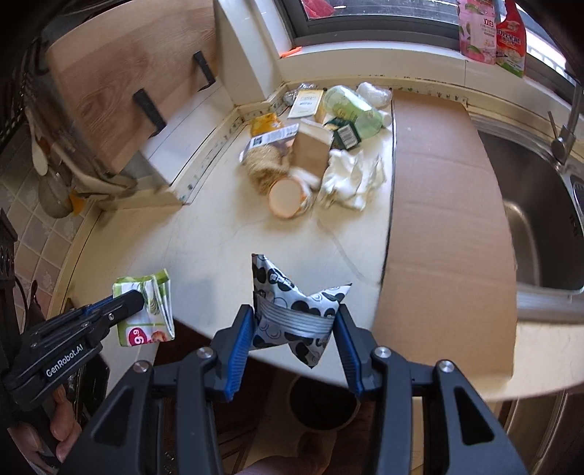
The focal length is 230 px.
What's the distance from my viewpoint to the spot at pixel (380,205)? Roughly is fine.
The spot at pixel (380,205) sits about 247 mm away.
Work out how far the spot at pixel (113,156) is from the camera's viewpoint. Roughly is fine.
205 mm from the camera.
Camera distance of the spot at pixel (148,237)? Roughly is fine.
Estimated at 360 mm.
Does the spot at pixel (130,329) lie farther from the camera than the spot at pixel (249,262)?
nope
